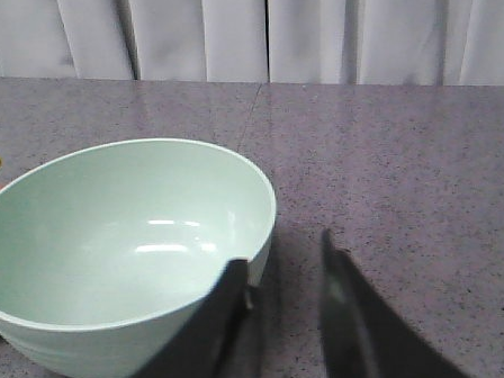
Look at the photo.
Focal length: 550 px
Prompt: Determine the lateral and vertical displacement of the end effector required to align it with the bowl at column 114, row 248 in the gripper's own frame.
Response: Left 13.6 centimeters; down 16.2 centimeters

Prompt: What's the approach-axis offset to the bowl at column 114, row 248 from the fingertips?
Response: 28.8 centimeters

